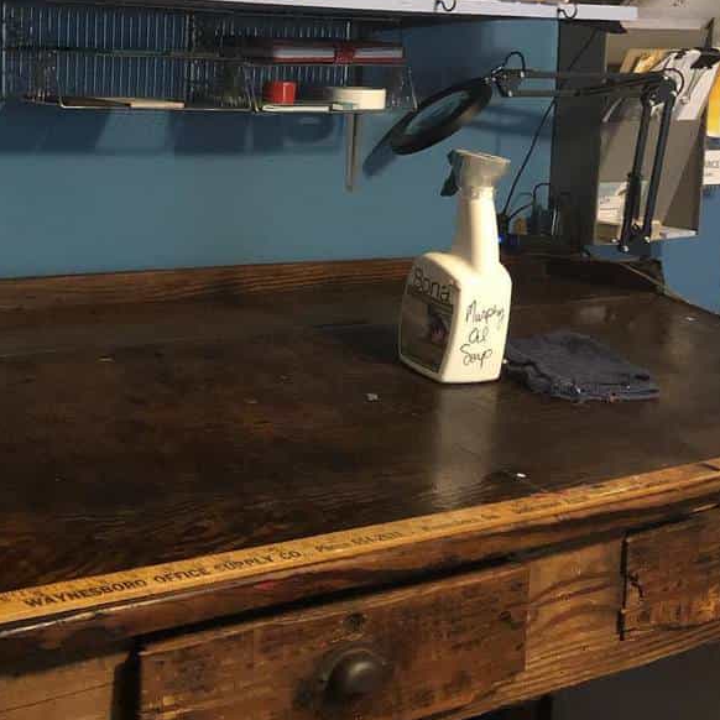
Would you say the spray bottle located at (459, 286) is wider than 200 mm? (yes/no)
no
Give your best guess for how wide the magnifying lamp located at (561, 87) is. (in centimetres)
Close to 36.1 cm.
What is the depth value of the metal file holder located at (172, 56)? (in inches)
The depth is 105.2 in.
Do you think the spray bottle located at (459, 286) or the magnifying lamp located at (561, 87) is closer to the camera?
The spray bottle, by the look of it.
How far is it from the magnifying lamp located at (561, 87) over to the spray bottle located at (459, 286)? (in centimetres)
Around 89.8 cm.
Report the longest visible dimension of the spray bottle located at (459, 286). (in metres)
Around 0.267 m long.
